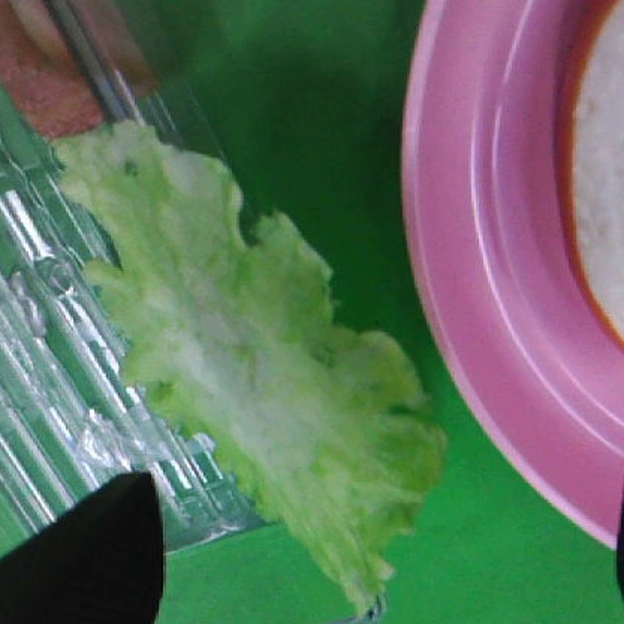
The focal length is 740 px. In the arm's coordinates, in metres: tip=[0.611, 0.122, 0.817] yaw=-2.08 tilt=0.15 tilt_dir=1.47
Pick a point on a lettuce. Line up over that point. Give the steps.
Lettuce: at (312, 410)
Spot straight below the gripper: (426, 326)
Gap right in the picture ≈ -0.018 m
Gap up in the picture ≈ 0.004 m
Picture right, in the arm's axes = (cos(yaw), sin(yaw)) = (cos(-2.08), sin(-2.08)) = (-0.487, -0.873)
Picture up, in the arm's axes = (-sin(yaw), cos(yaw)) = (0.873, -0.487)
Move = gap right · picture right + gap up · picture up = -0.018 · (-0.487, -0.873) + 0.004 · (0.873, -0.487) = (0.012, 0.014) m
Target = tip + move = (0.611, 0.122) + (0.012, 0.014) = (0.623, 0.136) m
Length of the move = √(0.012² + 0.014²) = 0.018 m
Lined up to begin with (within 0.02 m)? 0.018 < 0.02, so yes
